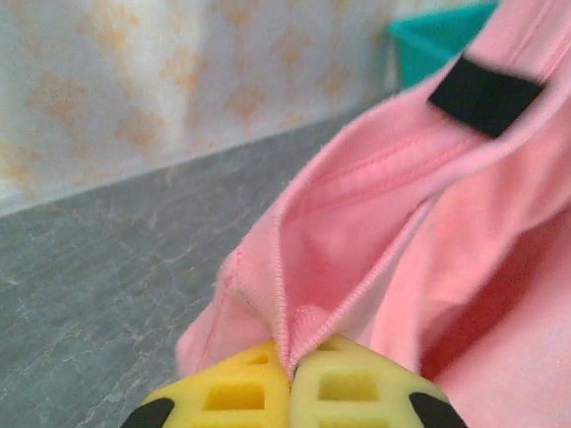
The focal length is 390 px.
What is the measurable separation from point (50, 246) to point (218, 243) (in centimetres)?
17.0

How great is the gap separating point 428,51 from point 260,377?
51.3 cm

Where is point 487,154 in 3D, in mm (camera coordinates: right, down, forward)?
(49, -14, 92)

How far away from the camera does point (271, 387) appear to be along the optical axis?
0.223ft

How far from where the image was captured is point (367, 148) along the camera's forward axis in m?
0.11

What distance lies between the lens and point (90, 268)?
0.37 m

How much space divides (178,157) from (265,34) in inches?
7.45

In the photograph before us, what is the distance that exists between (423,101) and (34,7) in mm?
404

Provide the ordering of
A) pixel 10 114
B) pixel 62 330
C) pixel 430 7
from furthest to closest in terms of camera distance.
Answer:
pixel 430 7 → pixel 10 114 → pixel 62 330

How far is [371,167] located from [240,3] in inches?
16.15

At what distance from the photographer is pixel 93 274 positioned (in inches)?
14.52

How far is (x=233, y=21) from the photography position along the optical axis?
449mm

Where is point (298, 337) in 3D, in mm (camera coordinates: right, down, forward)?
(3, 25, 79)

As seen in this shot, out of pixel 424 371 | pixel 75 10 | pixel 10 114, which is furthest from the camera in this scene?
pixel 10 114

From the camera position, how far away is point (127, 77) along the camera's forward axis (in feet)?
1.42

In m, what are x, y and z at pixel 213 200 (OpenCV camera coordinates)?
(-0.082, -0.016, 0.440)

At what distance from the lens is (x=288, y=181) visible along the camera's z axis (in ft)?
1.52

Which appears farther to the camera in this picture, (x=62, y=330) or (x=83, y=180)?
(x=83, y=180)

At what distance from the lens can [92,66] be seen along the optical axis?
40.8 centimetres

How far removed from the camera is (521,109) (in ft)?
0.29

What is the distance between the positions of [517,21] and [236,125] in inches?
18.57

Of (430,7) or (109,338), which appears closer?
(109,338)

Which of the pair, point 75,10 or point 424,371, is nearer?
point 424,371
